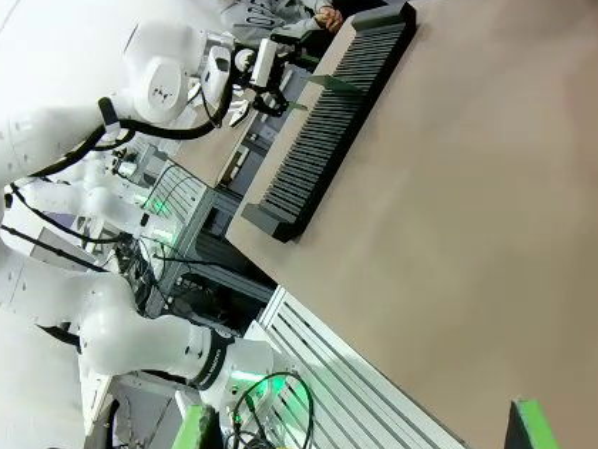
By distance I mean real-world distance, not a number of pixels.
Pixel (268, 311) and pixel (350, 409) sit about 408 mm from each other.
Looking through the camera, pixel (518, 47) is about 620 mm away.
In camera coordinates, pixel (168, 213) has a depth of 2300 mm.
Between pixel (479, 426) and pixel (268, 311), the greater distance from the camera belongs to pixel (268, 311).
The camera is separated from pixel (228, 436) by 982 mm.
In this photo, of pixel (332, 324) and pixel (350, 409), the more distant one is pixel (350, 409).
